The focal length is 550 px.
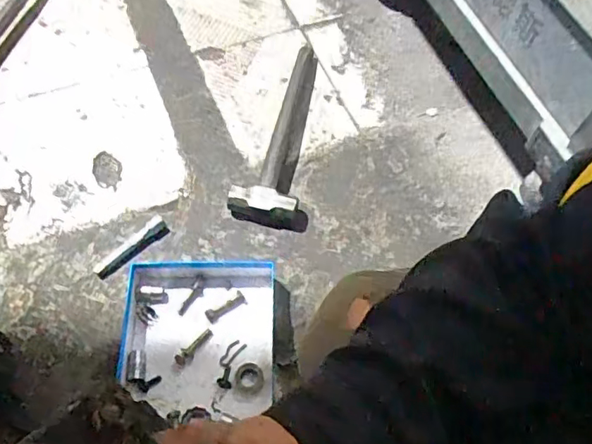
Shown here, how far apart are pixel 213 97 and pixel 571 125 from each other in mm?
627

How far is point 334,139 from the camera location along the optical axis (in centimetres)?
101.5

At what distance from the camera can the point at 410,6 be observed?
3.988 ft

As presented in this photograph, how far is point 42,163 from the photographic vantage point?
95.5 centimetres

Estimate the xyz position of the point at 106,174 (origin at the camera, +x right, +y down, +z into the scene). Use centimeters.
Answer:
(-32.8, -8.2, 95.1)

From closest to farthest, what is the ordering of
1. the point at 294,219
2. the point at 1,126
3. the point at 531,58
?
the point at 531,58 → the point at 294,219 → the point at 1,126

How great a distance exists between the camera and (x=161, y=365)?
76.8cm

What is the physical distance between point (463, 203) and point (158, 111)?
57.5 cm

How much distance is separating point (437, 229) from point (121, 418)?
0.554 metres

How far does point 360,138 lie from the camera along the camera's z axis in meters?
1.026

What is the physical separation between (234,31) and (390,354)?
971 millimetres

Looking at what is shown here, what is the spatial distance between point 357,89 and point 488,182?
316 mm

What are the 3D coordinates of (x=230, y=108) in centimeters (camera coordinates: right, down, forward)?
(-12.4, -21.6, 104.5)

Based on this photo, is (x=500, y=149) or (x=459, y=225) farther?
(x=500, y=149)

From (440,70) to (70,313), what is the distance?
0.841 m

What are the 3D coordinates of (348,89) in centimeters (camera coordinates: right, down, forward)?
(10.4, -26.1, 108.6)

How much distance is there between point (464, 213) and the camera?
3.028 ft

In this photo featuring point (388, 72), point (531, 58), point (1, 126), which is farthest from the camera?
point (388, 72)

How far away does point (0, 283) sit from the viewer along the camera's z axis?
33.08 inches

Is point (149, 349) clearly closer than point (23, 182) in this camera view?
Yes

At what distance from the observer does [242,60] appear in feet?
3.651

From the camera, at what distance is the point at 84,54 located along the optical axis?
1.122 metres

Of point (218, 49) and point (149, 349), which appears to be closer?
point (149, 349)
